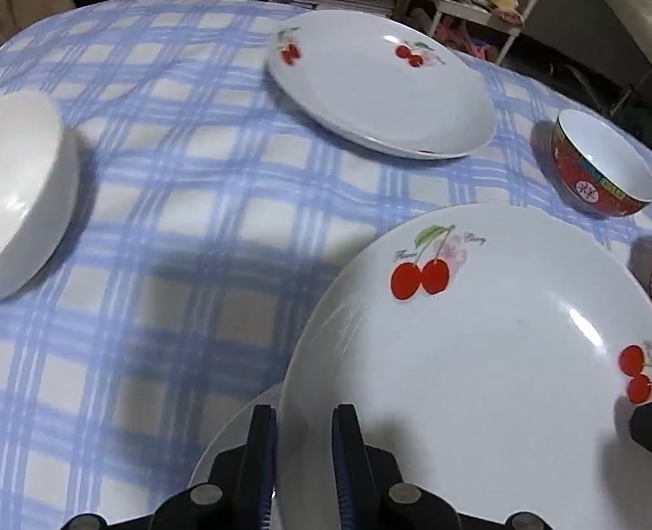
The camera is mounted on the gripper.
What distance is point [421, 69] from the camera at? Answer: approx. 33.7 cm
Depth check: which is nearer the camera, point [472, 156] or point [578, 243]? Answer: point [578, 243]
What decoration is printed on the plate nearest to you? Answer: The nearest plate has red cherries printed near its rim, with a green leaf on one of the bunches.
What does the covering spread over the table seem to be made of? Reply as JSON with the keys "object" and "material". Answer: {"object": "table covering", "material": "fabric"}
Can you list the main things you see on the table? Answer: I see white plates, a white bowl at the left, and a small colourful bowl with a white inside at the right, all on a checked cloth.
